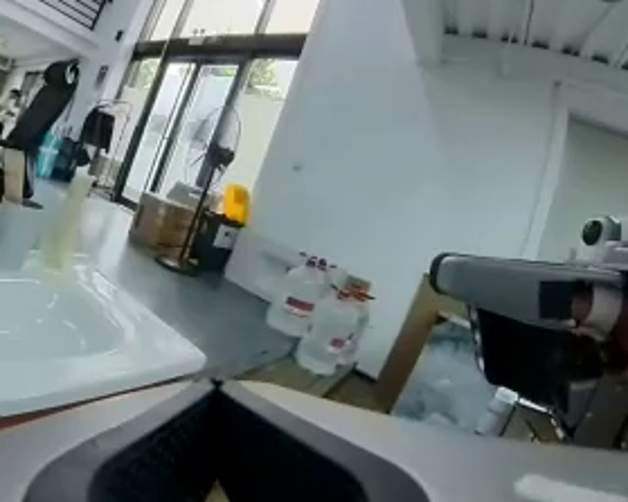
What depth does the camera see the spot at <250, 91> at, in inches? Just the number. 149
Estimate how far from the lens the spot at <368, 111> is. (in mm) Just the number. 2940
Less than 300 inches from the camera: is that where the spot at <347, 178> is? Yes
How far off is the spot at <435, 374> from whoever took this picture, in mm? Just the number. 2091
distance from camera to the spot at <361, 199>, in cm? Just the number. 292
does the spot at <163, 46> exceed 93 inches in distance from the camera Yes
